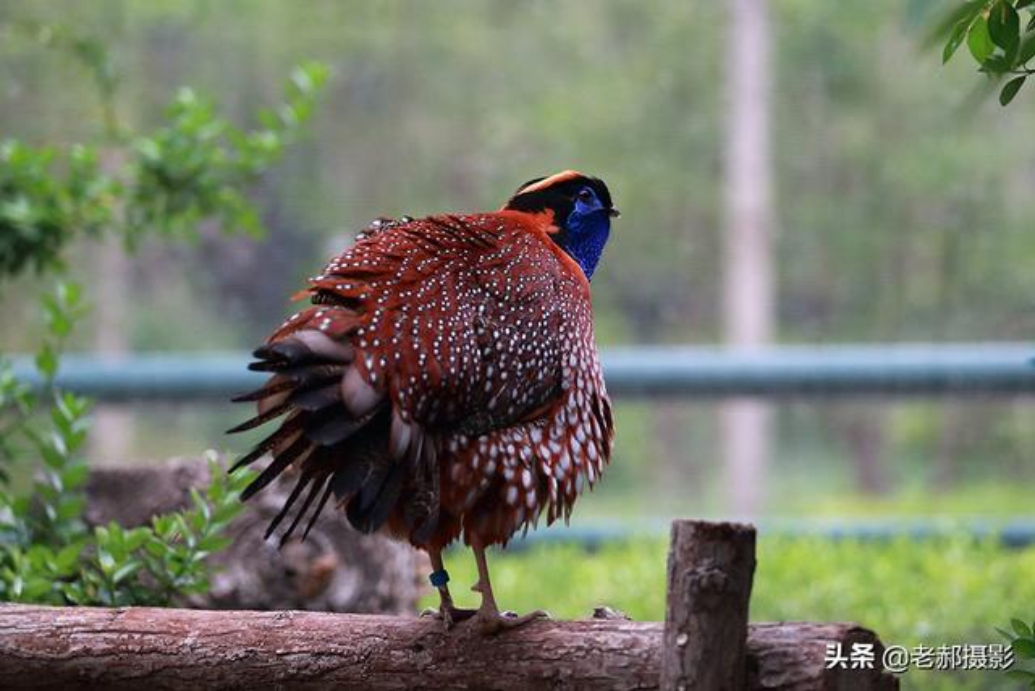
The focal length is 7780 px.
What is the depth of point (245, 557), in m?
5.98
